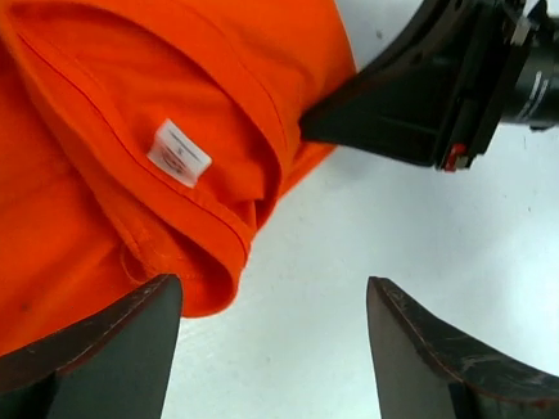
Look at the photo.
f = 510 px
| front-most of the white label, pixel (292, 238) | the white label |
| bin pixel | not in the image |
